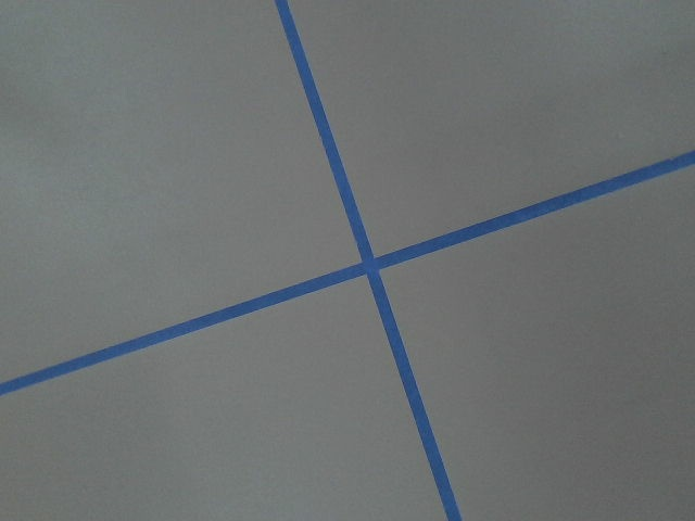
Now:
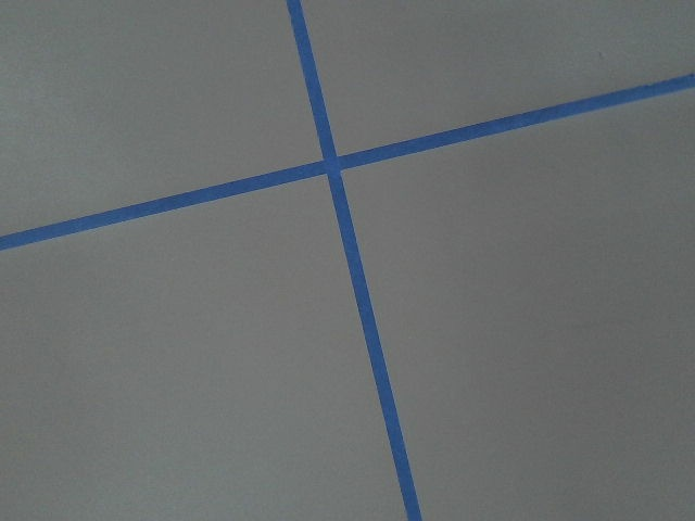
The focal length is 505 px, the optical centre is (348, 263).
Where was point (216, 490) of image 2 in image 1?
out of view
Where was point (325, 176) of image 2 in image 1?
[365, 276]
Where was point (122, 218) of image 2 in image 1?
[191, 329]
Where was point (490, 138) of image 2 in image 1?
[516, 227]
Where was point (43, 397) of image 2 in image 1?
[136, 492]
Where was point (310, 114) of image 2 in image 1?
[346, 221]
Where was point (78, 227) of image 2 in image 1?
[155, 339]
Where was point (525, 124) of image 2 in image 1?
[549, 210]
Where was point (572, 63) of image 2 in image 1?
[590, 147]
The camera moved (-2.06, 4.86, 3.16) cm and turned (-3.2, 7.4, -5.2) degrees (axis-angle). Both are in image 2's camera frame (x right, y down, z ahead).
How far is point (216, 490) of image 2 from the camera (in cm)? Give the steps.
In image 1: out of view, so can't triangulate
Depth by eye ≈ 35.8 cm
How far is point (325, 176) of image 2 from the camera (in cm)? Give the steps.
In image 1: (365, 276)
Lens distortion: small
With the camera's turn undone = (365, 276) rotated by (3.2, -7.4, 5.2) degrees = (300, 246)
Parallax in y = 246 − 176 = 70 px
Pixels from centre = 246 − 263 = -17 px
Depth = (focal length × move down − pixels from centre × move ahead) / parallax = (505 × 4.86 − (-17) × 3.16) / 70 = (2454.3 − (-53.72)) / 70 = 2508.02 / 70 = 35.8 cm
